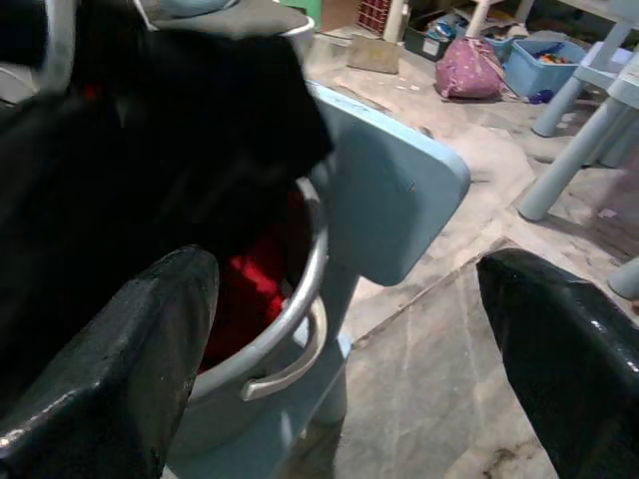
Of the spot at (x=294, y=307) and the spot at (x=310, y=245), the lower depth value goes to the spot at (x=294, y=307).
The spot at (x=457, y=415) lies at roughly 851 mm from the camera.
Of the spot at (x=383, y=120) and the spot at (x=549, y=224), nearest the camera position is the spot at (x=383, y=120).
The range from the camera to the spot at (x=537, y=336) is 77 mm.
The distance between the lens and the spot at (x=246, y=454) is 524 mm.
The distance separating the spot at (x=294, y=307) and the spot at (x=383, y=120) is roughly 205 mm.
